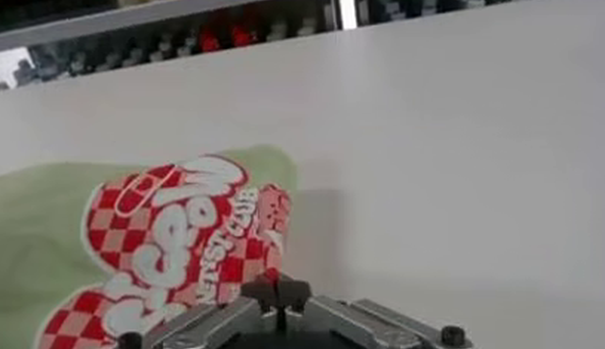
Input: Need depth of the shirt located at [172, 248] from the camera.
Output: 251 millimetres
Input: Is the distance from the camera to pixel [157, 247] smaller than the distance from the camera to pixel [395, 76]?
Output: yes
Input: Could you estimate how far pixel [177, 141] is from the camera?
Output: 390 millimetres
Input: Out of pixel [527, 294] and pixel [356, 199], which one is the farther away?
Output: pixel [356, 199]
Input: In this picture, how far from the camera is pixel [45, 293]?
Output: 257 millimetres
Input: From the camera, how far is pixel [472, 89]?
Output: 370 millimetres
